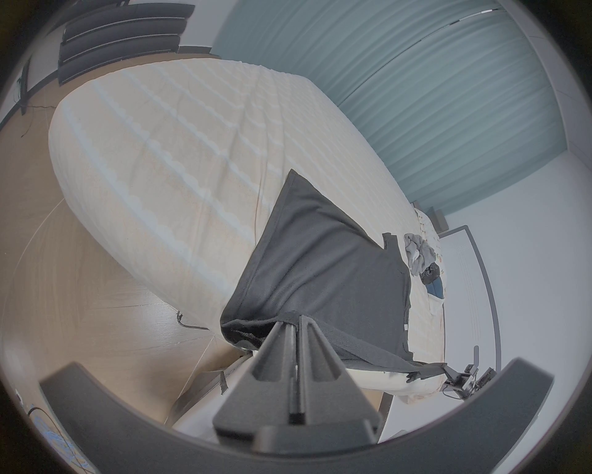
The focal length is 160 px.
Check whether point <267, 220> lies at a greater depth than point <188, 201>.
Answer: yes
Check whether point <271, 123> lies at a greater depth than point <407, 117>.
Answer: no
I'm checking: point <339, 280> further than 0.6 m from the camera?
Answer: no
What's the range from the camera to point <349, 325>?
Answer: approximately 0.269 m
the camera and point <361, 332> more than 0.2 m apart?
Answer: yes
